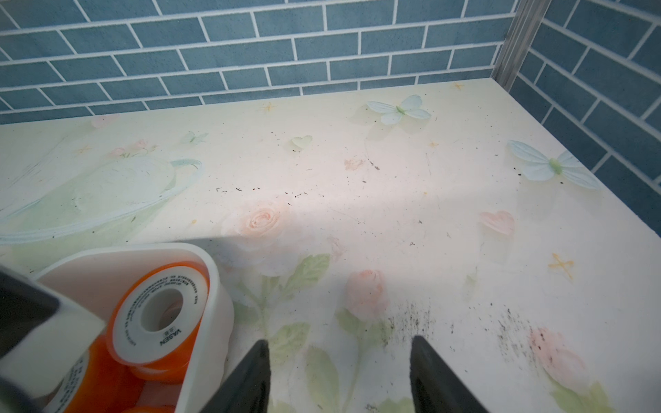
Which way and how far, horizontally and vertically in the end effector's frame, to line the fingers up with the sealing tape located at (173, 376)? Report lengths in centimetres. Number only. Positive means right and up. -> [-12.4, -9.5]
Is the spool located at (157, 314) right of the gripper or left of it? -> left
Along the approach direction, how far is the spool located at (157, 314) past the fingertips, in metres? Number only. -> 0.070
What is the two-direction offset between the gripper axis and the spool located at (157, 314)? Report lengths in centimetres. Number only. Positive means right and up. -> [-14.4, -6.4]
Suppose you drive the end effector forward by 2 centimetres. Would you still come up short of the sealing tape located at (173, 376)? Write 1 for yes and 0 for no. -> 1
